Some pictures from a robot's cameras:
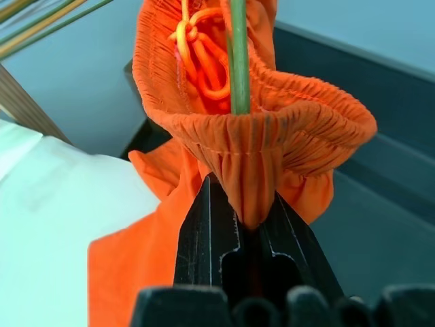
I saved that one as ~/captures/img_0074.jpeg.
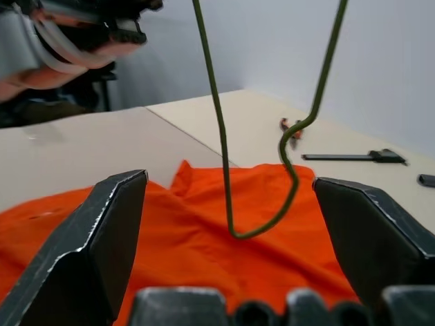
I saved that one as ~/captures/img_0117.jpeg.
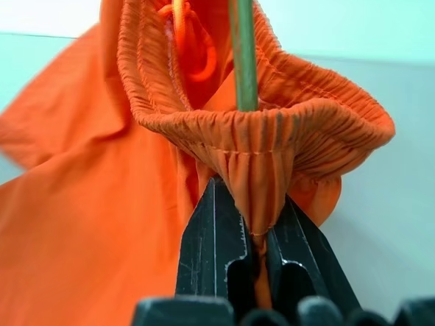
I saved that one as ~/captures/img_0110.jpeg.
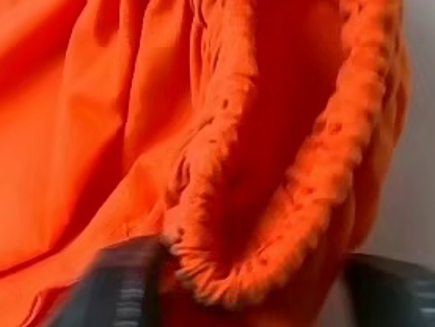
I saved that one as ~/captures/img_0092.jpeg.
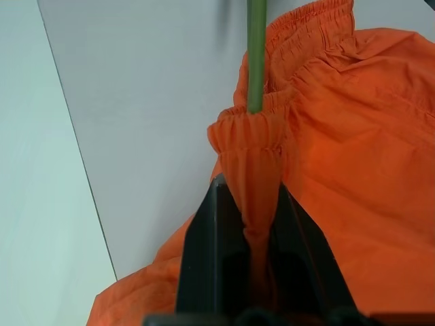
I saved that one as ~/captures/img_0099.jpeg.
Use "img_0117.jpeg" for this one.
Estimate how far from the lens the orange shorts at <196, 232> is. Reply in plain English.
Estimated at 332 mm.
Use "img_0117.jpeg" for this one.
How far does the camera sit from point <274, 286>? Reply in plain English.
274 mm.
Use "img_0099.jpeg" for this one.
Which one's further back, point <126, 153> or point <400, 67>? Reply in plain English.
point <126, 153>
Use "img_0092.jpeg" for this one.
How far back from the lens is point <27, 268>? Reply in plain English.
Roughly 137 mm from the viewpoint.
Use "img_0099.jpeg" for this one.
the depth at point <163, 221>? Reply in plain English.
Depth: 271 mm.
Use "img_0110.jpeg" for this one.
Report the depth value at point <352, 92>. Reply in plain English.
The camera is 78 mm from point <352, 92>.
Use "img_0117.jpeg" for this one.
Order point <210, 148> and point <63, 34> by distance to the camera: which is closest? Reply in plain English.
Point <63, 34>, it seems.
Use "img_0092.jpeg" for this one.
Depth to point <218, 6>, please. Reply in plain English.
I'd estimate 96 mm.
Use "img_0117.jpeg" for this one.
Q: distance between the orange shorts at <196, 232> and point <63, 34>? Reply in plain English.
I'd say 241 mm.
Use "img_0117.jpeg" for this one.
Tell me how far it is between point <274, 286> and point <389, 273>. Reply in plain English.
Approximately 231 mm.
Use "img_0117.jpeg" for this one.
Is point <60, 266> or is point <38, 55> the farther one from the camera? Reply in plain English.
Looks like point <38, 55>.
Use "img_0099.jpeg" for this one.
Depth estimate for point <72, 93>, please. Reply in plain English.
Looks like 353 mm.
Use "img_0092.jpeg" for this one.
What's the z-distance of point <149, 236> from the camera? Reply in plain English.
It's about 87 mm away.
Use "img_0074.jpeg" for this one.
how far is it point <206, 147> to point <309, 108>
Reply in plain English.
Best guess: 25 mm.
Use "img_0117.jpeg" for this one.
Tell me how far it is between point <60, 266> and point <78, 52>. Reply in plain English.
185 mm or so.
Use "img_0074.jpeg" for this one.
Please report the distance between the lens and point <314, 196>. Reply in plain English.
Around 100 mm.
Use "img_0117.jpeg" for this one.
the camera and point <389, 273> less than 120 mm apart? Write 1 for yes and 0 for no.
1
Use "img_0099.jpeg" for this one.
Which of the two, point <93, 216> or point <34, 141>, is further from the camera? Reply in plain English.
Point <34, 141> lies farther out.
